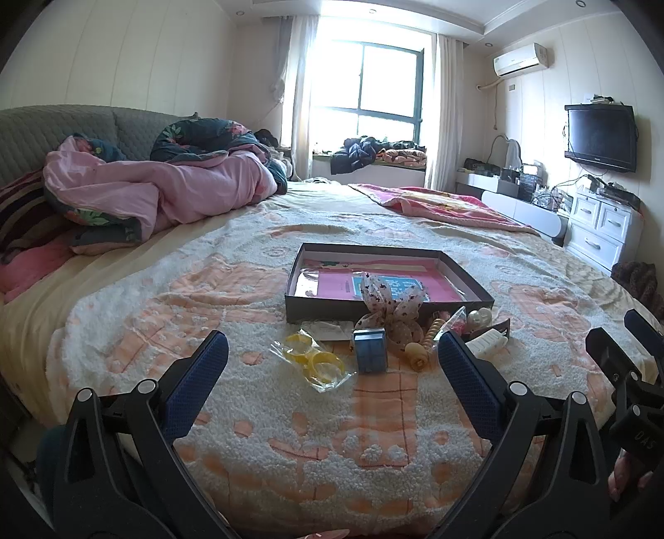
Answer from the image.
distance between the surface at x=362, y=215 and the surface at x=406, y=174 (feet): 8
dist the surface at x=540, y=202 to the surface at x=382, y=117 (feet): 8
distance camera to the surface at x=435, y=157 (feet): 9
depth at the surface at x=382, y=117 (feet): 10
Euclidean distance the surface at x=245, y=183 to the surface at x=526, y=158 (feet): 9
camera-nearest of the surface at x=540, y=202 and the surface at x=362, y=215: surface at x=362, y=215
